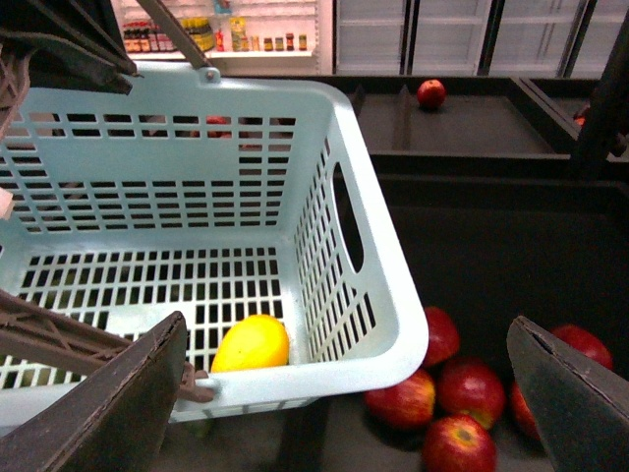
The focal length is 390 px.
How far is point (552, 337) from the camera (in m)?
0.088
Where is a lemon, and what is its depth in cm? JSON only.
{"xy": [257, 341], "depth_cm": 34.0}
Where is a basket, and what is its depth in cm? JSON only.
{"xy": [155, 208], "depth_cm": 42.8}
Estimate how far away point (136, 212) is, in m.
0.429
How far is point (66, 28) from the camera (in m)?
0.163
